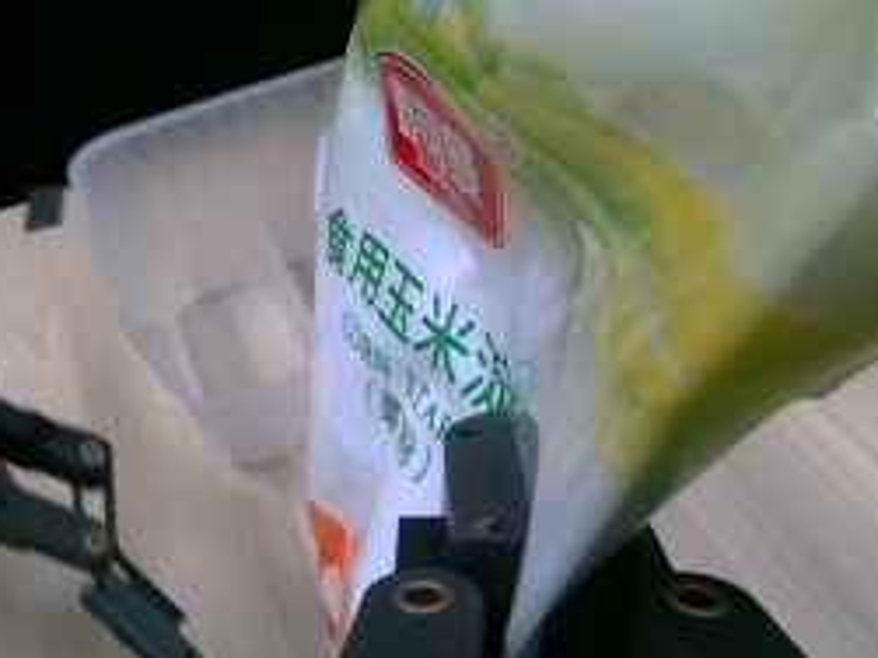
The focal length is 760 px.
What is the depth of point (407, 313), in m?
0.133
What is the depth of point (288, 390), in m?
0.296
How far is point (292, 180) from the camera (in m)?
0.387
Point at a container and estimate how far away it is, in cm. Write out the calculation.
Location: (190, 180)
Opposite edges: (197, 101), (300, 443)
Size in the image = √((300 - 197)² + (443 - 101)²) = 357 px
Actual size ≈ 16.6 cm
Distance = focal length · actual size / size in the image = 760 · 16.6 / 357 = 35.3 cm
